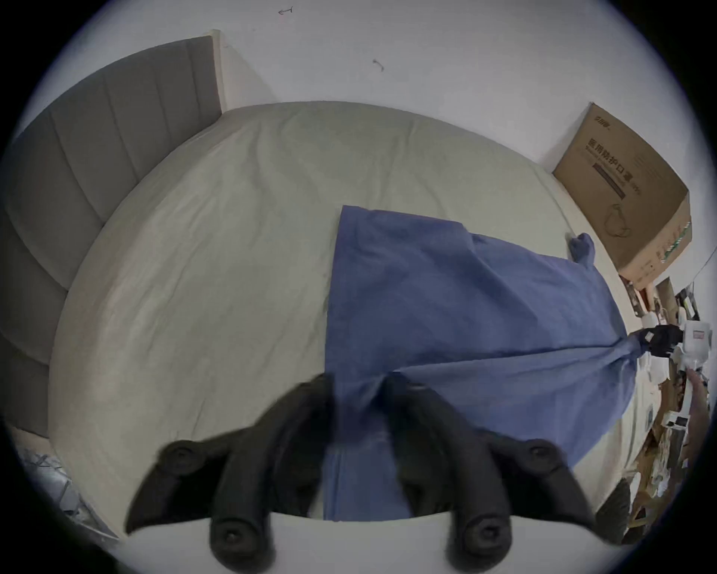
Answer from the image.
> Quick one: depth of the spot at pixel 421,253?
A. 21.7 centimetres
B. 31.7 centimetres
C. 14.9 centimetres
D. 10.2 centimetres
A. 21.7 centimetres
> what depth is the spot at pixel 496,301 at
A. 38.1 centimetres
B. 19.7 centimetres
B. 19.7 centimetres
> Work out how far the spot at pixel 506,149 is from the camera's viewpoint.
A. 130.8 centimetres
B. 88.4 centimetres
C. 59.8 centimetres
C. 59.8 centimetres
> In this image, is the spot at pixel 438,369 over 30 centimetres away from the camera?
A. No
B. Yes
A. No
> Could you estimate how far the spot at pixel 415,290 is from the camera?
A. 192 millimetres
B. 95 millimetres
A. 192 millimetres
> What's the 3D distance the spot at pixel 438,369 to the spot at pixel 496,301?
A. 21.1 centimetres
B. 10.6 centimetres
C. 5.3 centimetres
B. 10.6 centimetres
